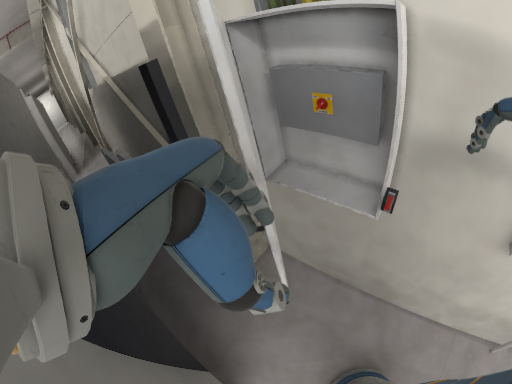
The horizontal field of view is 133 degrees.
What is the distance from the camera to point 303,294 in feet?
6.39

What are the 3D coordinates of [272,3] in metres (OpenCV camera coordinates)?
(0.063, -0.715, 0.622)

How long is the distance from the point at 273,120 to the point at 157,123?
1737 mm

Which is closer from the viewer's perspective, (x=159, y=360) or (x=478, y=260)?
(x=478, y=260)

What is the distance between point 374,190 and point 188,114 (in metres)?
1.15

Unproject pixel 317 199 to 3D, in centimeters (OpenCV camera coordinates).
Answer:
(40.8, 5.0, 142.8)

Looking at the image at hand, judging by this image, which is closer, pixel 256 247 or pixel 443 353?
pixel 443 353

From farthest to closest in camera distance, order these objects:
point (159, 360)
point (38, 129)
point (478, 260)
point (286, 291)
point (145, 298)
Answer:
point (38, 129), point (145, 298), point (159, 360), point (478, 260), point (286, 291)

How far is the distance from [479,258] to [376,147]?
943 mm

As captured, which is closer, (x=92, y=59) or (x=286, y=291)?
(x=286, y=291)

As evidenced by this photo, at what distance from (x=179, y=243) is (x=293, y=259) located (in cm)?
230.3

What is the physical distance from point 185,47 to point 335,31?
95.6cm

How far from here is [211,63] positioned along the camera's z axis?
3.925 feet

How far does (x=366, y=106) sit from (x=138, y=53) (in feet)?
6.61

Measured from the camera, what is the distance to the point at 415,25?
458mm

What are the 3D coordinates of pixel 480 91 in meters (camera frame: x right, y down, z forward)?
(0.789, -0.353, 0.425)

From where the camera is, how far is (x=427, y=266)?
108.8cm

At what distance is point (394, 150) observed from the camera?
26.25 inches

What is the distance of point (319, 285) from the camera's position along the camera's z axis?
1.98m

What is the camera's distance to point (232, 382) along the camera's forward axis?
56.07 inches

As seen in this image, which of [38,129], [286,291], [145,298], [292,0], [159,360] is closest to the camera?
[286,291]

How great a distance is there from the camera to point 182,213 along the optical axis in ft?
0.35

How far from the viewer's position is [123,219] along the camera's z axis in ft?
0.24
